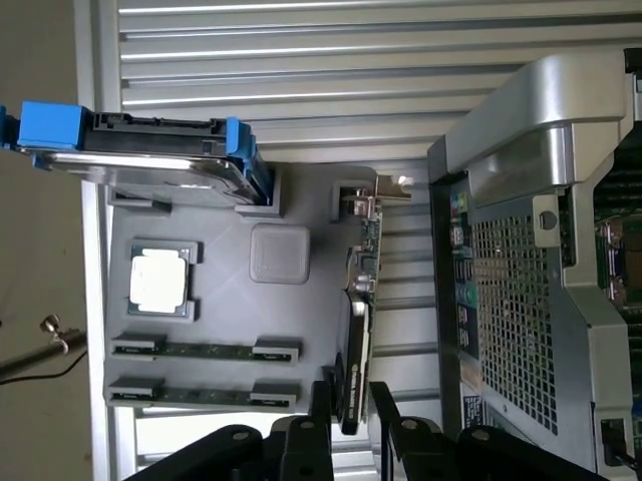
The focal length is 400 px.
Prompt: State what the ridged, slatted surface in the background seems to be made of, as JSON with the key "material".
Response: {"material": "metal"}

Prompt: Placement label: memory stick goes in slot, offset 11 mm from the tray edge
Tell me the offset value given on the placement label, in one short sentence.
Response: The offset on the label is 11 mm.

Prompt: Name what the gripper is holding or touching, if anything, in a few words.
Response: a computer expansion card

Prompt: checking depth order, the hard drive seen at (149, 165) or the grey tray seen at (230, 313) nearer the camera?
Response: The hard drive

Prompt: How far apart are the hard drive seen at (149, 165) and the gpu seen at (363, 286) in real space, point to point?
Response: Roughly 14.3 centimetres

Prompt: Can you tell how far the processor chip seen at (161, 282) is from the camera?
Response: Roughly 31.1 centimetres

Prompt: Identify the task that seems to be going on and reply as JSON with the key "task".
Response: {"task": "assembling or disassembling a computer"}

